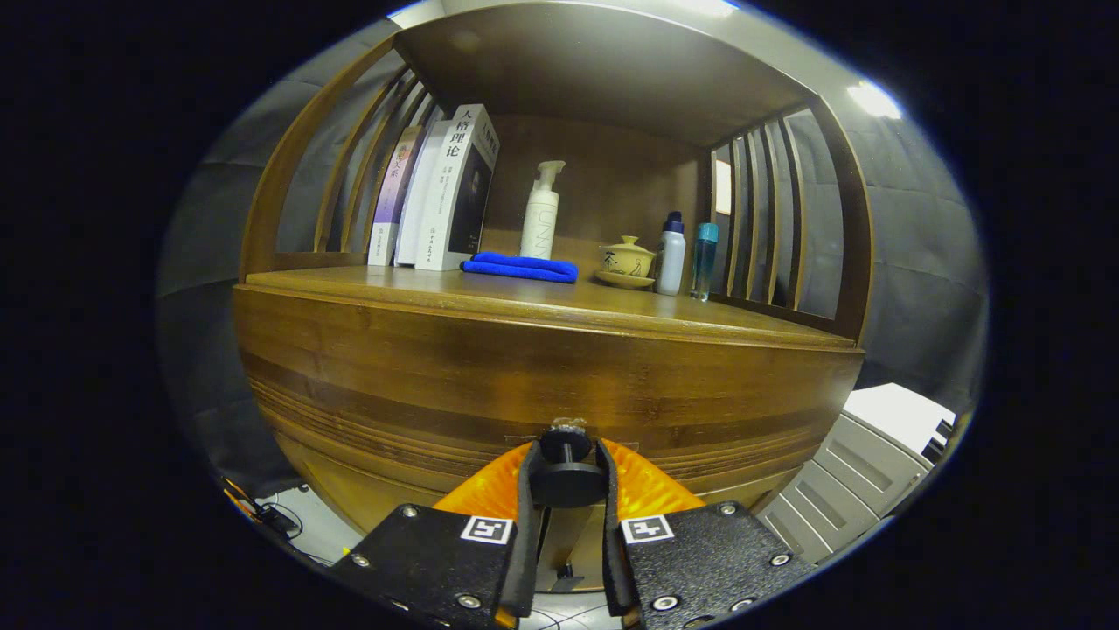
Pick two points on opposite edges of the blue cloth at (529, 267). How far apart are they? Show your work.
Actual span ≈ 13.6 cm
Opposite edges: (466, 260), (577, 273)
Apparent span = √((577 − 466)² + (273 − 260)²) = 112 px
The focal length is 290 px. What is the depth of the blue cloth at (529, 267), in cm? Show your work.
Depth = focal length × actual span / apparent span = 290 × 13.6 / 112 = 35.2 cm
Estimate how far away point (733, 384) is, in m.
0.142
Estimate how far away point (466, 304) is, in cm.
12.8
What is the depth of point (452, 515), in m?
0.064
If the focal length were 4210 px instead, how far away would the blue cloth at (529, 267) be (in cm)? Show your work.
Depth = focal length × actual span / apparent span = 4210 × 13.6 / 112 = 511.2 cm
